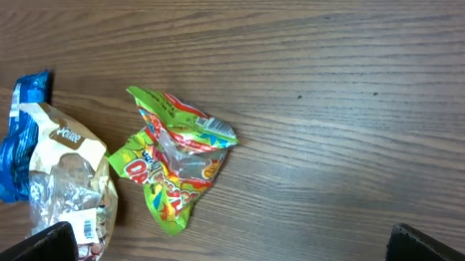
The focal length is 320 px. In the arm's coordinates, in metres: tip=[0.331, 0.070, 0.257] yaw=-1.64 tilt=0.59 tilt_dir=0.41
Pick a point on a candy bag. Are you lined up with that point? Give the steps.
Candy bag: at (74, 193)
Going straight down, the gripper lands at: (303, 174)
Gap right in the picture ≈ -0.272 m
Gap up in the picture ≈ -0.029 m
Picture right, in the arm's axes = (cos(yaw), sin(yaw)) = (cos(-1.64), sin(-1.64)) = (-0.069, -0.998)
Picture up, in the arm's axes = (-sin(yaw), cos(yaw)) = (0.998, -0.069)
Move = gap right * picture right + gap up * picture up = -0.272 * (-0.069, -0.998) + (-0.029) * (0.998, -0.069) = (-0.010, 0.273) m
Goal = tip + move = (0.331, 0.070) + (-0.010, 0.273) = (0.321, 0.343) m
Length of the move = sqrt((-0.010)^2 + 0.273^2) = 0.273 m
Lined up (within 0.02 m)? 0.273 >= 0.02, so no
